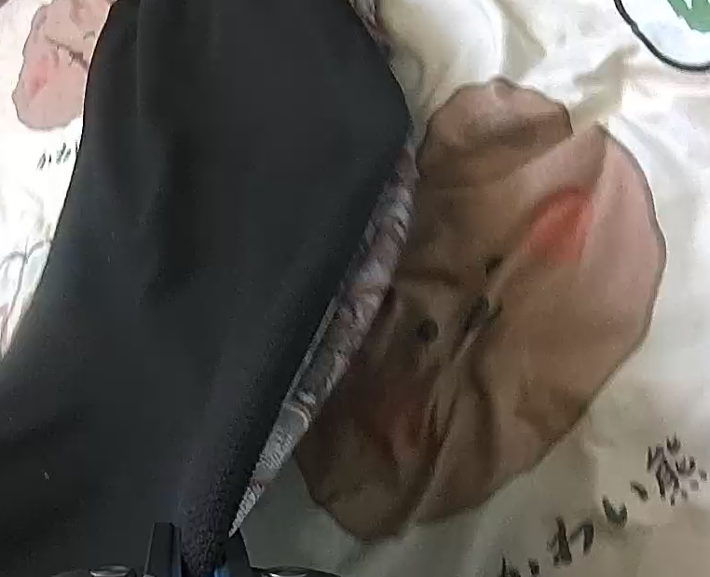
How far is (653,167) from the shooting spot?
28.3cm

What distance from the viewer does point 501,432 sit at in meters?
0.285

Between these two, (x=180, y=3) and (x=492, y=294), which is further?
(x=180, y=3)

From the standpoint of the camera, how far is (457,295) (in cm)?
31.5

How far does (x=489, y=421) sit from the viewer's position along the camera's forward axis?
11.38 inches

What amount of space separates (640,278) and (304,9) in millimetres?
220

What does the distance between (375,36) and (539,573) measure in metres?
0.270

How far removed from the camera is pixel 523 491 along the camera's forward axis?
273 millimetres

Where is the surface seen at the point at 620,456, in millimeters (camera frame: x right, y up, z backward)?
(108, -62, -257)

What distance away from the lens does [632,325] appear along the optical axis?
0.269 metres

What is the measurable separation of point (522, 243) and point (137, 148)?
0.233 metres

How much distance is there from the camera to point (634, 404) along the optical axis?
0.260 meters

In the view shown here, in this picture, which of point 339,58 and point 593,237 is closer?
point 593,237

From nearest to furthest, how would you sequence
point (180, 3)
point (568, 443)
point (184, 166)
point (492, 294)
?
1. point (568, 443)
2. point (492, 294)
3. point (184, 166)
4. point (180, 3)

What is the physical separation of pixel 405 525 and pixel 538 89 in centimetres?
21.2

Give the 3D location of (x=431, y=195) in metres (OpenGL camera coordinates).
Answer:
(0.038, 0.045, -0.337)

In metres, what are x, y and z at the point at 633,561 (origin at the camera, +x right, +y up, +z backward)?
(0.113, -0.099, -0.241)

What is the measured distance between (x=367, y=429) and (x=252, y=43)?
0.728ft

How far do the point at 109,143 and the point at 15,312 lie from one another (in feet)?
0.610

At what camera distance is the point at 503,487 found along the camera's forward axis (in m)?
0.278

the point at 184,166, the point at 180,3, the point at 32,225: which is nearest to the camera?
the point at 184,166

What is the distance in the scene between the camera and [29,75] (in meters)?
0.623

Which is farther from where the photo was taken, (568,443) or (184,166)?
(184,166)
